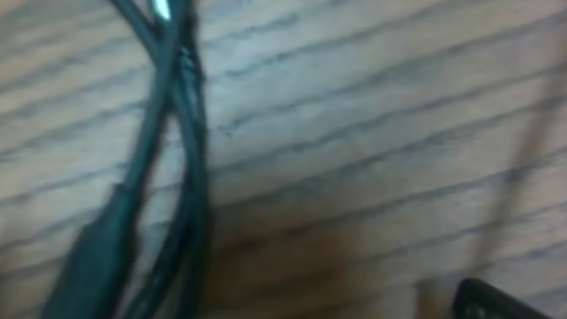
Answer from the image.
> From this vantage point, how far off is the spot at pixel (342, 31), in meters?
0.128
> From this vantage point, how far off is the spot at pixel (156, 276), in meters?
0.120
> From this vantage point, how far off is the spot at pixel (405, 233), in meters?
0.126
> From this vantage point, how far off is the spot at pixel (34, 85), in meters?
0.122
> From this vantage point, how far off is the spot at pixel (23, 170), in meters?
0.120
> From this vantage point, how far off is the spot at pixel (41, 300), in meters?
0.119
